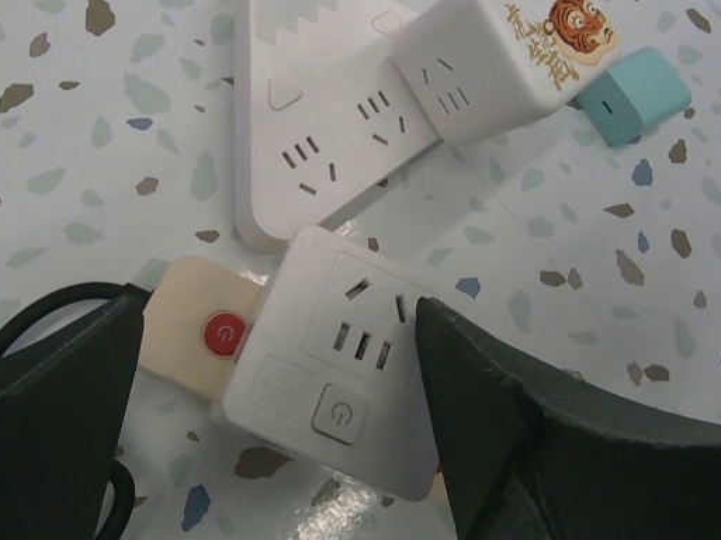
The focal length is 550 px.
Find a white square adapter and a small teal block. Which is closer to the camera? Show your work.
White square adapter: pixel (323, 386), depth ≈ 14.3 cm
Small teal block: pixel (642, 90), depth ≈ 28.7 cm
Comparison: 14.3 < 28.7
Closer to the camera: white square adapter
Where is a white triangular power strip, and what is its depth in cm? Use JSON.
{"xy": [330, 118], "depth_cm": 23.4}
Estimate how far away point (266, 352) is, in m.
0.143
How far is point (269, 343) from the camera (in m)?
0.144
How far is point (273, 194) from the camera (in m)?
0.220
